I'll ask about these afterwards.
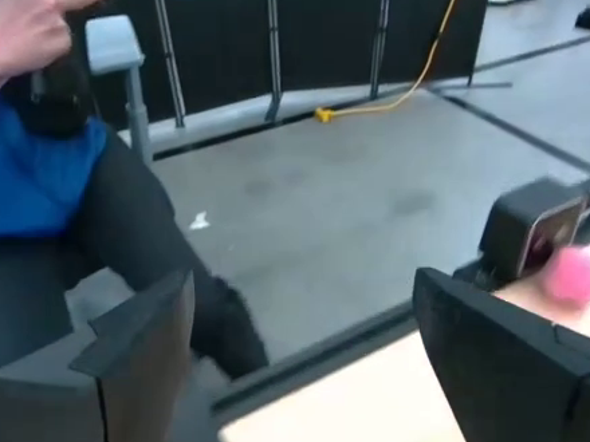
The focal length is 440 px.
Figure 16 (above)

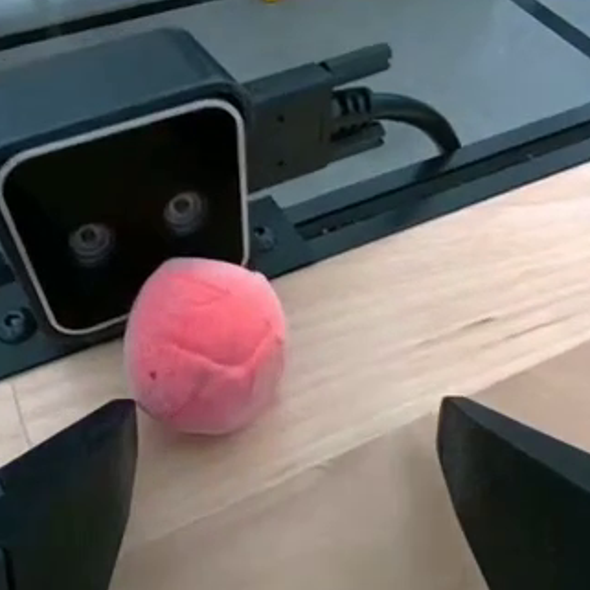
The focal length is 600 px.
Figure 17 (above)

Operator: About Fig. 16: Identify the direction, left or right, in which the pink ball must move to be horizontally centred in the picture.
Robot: left
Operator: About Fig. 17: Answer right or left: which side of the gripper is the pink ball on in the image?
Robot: left
